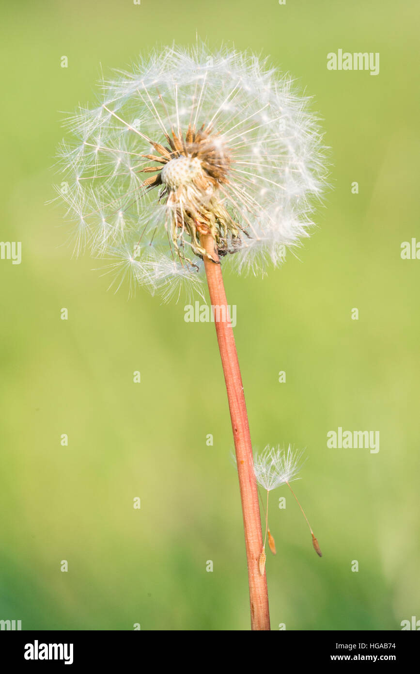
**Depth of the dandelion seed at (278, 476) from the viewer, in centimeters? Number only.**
11.7

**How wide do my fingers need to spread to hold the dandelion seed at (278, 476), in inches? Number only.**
0.2

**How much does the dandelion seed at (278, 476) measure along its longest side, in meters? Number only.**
0.019

